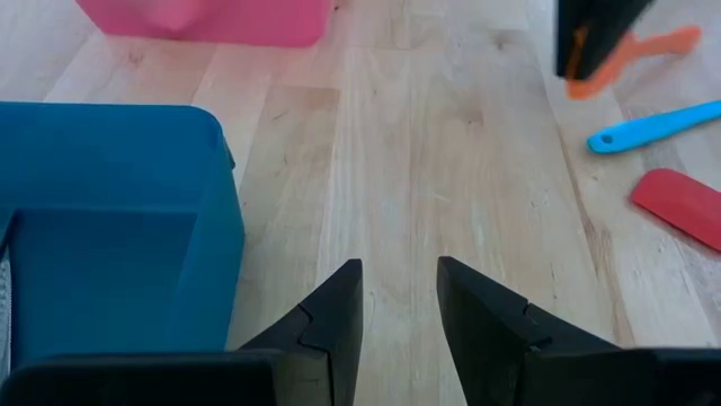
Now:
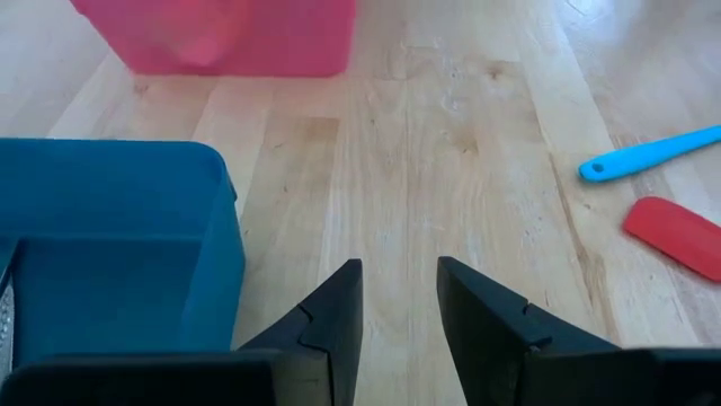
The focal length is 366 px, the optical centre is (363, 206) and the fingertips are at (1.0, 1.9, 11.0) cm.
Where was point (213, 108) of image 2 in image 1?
[211, 77]
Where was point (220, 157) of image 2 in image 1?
[217, 123]
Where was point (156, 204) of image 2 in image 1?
[152, 174]
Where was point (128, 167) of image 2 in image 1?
[123, 133]
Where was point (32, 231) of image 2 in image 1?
[27, 201]
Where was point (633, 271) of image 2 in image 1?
[640, 244]
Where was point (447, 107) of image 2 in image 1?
[452, 78]
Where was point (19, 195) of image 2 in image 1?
[12, 162]
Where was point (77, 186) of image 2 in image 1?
[71, 153]
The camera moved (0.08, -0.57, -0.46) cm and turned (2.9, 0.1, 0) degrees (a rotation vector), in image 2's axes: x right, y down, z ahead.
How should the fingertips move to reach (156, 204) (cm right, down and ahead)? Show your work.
In image 1: (152, 174)
Lens distortion: small, but the parallax is too slight for a reliable depth
Estimated depth ≈ 17.5 cm
Right of the camera = (x − centre x) × depth / focal length = (156 − 363) × 17.5 / 366 = -9.9 cm
Down from the camera = (y − centre y) × depth / focal length = (204 − 206) × 17.5 / 366 = -0.1 cm
Offset = (right, down, depth) − fingertips = (-9.9, -0.1, 17.5) − (1.0, 1.9, 11.0) = (-10.9, -2.0, 6.5) cm
Between the fingers? no
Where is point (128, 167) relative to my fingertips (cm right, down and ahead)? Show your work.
In image 1: (123, 133)
Lens distortion: small
With the camera's turn undone = (123, 133) rotated by (-2.9, -0.1, 0) degrees = (124, 152)
Parallax in y = 152 − 167 = -15 px
Pixels from centre = 152 − 206 = -54 px
Depth = (focal length × move down − pixels from centre × move ahead) / parallax = (366 × (-0.57) − (-54) × (-0.46)) / (-15) = (-208.62 − 24.84) / (-15) = -233.46 / (-15) = 15.6 cm
Right of the camera = (x − centre x) × depth / focal length = (128 − 363) × 15.6 / 366 = -10.0 cm
Down from the camera = (y − centre y) × depth / focal length = (167 − 206) × 15.6 / 366 = -1.7 cm
Offset = (right, down, depth) − fingertips = (-10.0, -1.7, 15.6) − (1.0, 1.9, 11.0) = (-11.0, -3.6, 4.6) cm
Between the fingers? no
